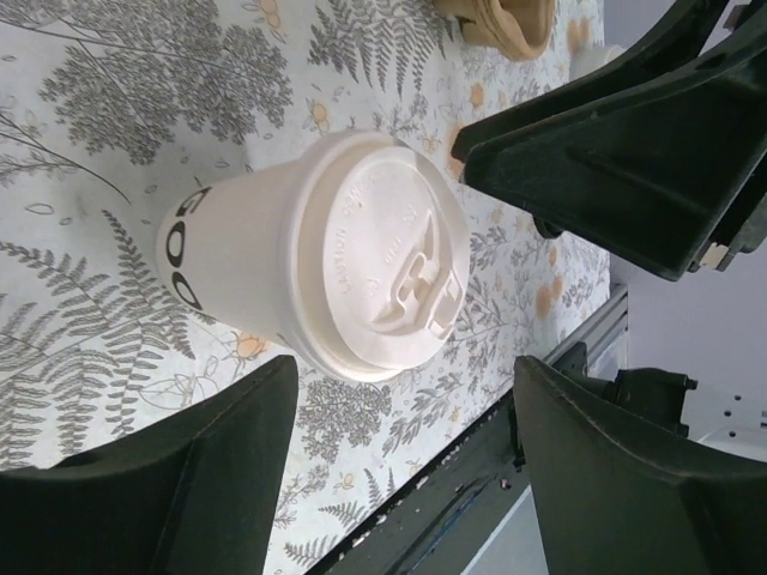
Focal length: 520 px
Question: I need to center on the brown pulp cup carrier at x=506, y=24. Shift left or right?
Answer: right

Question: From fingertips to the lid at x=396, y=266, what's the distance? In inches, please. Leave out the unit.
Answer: 1.7

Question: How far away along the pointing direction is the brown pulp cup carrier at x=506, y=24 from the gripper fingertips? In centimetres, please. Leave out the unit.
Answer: 28.9

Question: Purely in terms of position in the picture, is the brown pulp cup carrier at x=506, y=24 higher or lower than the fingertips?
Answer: higher

